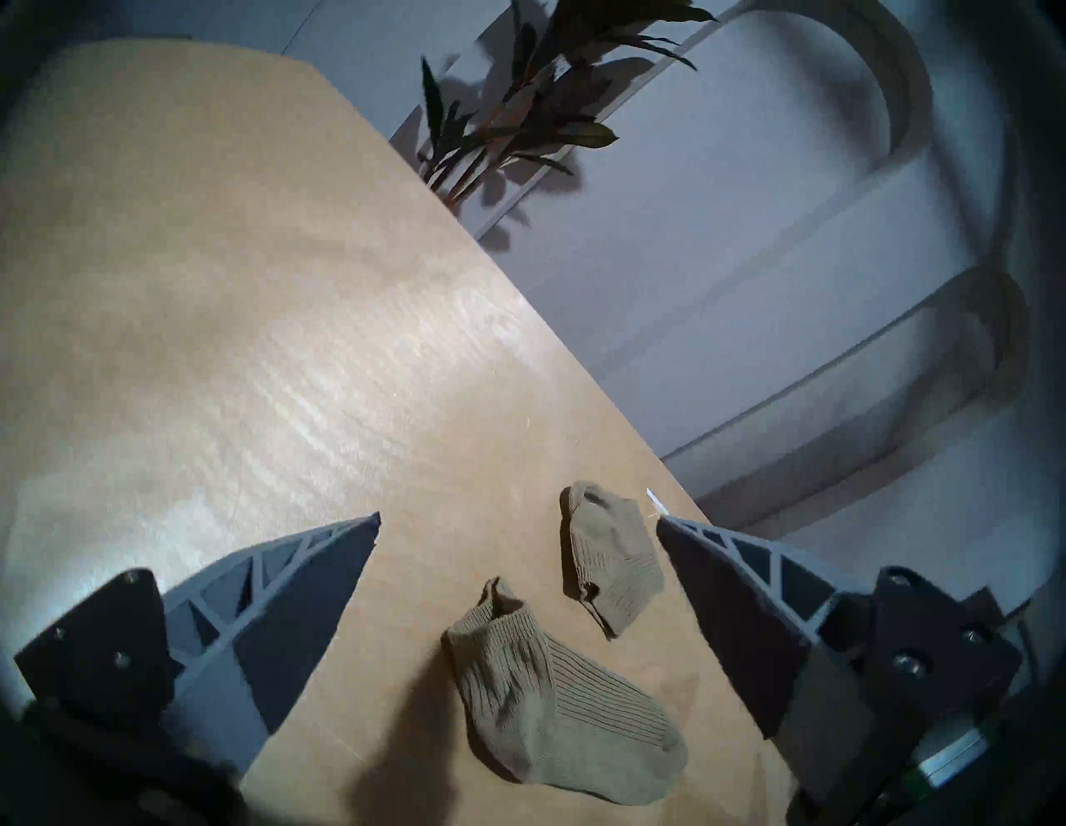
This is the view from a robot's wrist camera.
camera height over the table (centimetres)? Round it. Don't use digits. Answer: Seventeen centimetres
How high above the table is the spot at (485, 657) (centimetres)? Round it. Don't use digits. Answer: Two centimetres
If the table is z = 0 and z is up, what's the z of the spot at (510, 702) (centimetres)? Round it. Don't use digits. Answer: Two centimetres
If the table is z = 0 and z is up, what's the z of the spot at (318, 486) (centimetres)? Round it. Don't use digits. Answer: Zero centimetres
